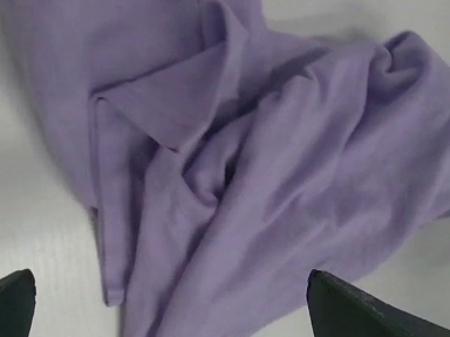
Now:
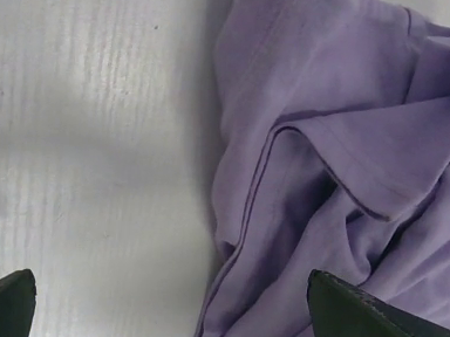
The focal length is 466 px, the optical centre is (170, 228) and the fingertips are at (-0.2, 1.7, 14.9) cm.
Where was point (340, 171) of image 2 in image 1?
[140, 122]
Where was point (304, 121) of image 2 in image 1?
[112, 89]
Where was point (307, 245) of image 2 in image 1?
[150, 191]
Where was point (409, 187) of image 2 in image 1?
[196, 120]
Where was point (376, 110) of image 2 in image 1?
[175, 66]
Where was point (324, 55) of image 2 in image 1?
[107, 35]
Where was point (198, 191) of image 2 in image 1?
[50, 168]
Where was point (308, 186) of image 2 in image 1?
[144, 142]
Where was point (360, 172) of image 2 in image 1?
[159, 119]
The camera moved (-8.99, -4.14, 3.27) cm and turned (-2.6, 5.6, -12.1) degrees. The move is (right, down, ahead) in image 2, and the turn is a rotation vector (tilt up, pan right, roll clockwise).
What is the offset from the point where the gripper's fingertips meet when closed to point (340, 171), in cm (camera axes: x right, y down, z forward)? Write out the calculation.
Same point in image 1: (140, 122)
Lens distortion: small
Corrected for the turn = (140, 122) rotated by (2.6, -5.6, 12.1) degrees = (119, 90)
Shift in x = 119 - 340 = -221 px
Pixels from centre = 119 - 170 = -51 px
Depth = (focal length × move right - pixels from centre × move ahead) / shift = (466 × (-8.99) - (-51) × 3.27) / (-221) = (-4189.34 - (-166.77)) / (-221) = -4022.57 / (-221) = 18.2 cm
Right of the camera = (x - centre x) × depth / focal length = (340 - 170) × 18.2 / 466 = 6.6 cm
Down from the camera = (y - centre y) × depth / focal length = (171 - 228) × 18.2 / 466 = -2.2 cm
Offset = (right, down, depth) - fingertips = (6.6, -2.2, 18.2) - (-0.2, 1.7, 14.9) = (6.8, -3.9, 3.3) cm
Would closing now pinch that exact spot? no
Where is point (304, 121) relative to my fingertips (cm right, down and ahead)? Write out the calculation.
Same point in image 1: (112, 89)
Lens distortion: small
Corrected for the turn = (112, 89) rotated by (2.6, -5.6, 12.1) degrees = (98, 49)
Shift in x = 98 - 304 = -206 px
Pixels from centre = 98 - 170 = -72 px
Depth = (focal length × move right - pixels from centre × move ahead) / shift = (466 × (-8.99) - (-72) × 3.27) / (-206) = (-4189.34 - (-235.44)) / (-206) = -3953.9 / (-206) = 19.2 cm
Right of the camera = (x - centre x) × depth / focal length = (304 - 170) × 19.2 / 466 = 5.5 cm
Down from the camera = (y - centre y) × depth / focal length = (121 - 228) × 19.2 / 466 = -4.4 cm
Offset = (right, down, depth) - fingertips = (5.5, -4.4, 19.2) - (-0.2, 1.7, 14.9) = (5.7, -6.1, 4.3) cm
Would closing now pinch that exact spot? no
